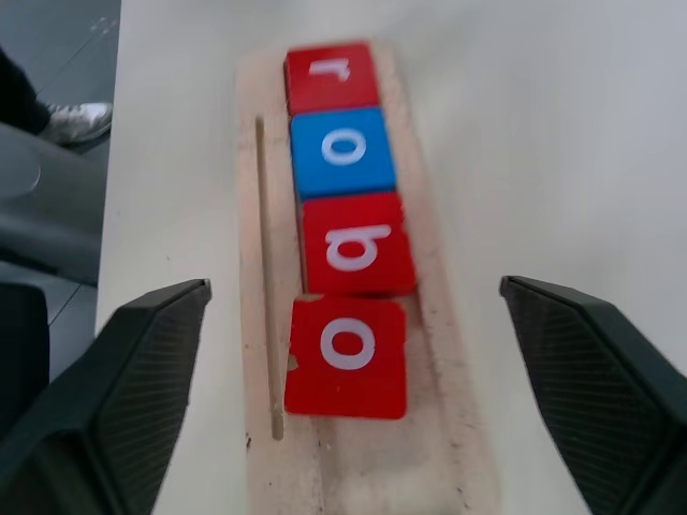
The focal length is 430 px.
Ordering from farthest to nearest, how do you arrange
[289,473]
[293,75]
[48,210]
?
[48,210] → [293,75] → [289,473]

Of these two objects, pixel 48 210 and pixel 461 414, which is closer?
pixel 461 414

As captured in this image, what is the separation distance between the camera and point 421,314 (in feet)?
0.385

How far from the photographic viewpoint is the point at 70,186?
1.048ft

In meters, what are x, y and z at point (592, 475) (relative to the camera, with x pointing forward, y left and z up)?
(0.071, -0.043, -0.037)

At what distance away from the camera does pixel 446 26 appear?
175 mm

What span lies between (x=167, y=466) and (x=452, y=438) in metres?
0.067

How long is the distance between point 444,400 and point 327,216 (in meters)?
0.061

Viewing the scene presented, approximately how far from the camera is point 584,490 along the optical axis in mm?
73

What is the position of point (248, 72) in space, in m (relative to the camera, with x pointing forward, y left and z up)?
(0.159, 0.034, 0.070)

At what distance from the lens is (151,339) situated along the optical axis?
70mm

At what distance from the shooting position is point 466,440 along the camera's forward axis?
0.345 feet

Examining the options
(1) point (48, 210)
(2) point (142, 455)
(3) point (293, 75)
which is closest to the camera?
(2) point (142, 455)

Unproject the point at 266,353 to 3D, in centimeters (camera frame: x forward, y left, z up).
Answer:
(11.5, 1.9, -2.6)

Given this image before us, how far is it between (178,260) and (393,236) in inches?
2.85

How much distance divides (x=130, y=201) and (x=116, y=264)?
0.025 meters

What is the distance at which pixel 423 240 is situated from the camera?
126mm

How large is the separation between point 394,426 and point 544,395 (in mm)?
39

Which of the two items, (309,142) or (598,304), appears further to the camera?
(309,142)

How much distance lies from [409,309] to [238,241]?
6.2 cm

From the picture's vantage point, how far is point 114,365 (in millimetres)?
62

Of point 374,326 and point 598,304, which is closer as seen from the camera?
point 598,304

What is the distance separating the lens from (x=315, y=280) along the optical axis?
4.67 inches
